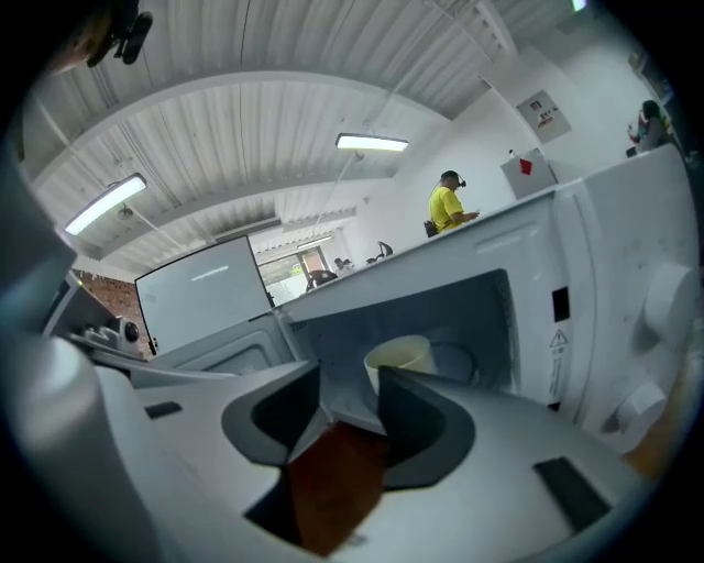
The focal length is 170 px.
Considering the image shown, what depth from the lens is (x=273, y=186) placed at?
88.34 inches

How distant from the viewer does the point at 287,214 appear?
3.500 meters

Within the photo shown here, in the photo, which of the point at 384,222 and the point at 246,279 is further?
the point at 384,222

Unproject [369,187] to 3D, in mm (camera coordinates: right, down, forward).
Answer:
(420, -2216, 3687)

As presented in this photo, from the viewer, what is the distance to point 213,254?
1155 millimetres

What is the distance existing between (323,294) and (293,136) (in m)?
2.431

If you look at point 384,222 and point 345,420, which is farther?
point 384,222

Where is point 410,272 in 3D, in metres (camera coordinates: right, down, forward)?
(0.039, -0.005, 0.106)

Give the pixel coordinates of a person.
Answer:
(446, 206)

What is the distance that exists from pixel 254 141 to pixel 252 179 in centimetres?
68.1

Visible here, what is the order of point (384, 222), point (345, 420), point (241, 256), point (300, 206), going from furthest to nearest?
point (384, 222) → point (300, 206) → point (241, 256) → point (345, 420)

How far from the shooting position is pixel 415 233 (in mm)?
3301

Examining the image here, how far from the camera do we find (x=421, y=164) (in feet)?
8.569

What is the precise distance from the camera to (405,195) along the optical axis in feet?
10.420

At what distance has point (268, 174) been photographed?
2.089 m

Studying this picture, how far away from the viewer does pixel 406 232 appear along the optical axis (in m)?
3.484

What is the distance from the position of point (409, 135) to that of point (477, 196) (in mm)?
1530

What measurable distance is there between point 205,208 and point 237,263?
5.061 feet
